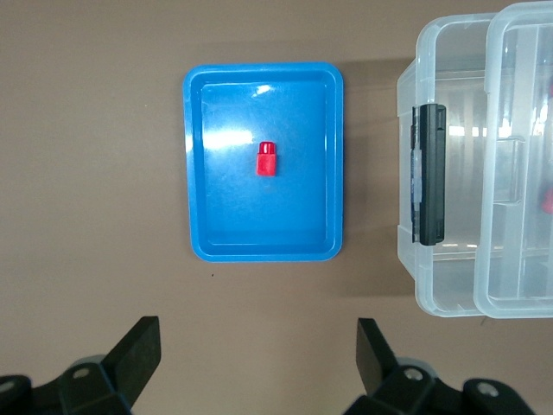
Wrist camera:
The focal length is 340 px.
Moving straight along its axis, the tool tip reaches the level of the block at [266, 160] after 16 in.
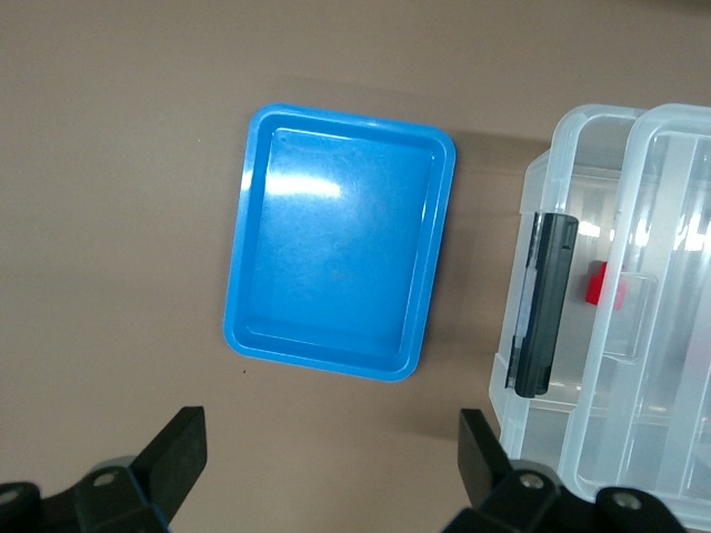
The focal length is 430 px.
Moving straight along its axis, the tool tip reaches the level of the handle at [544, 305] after 10 in.
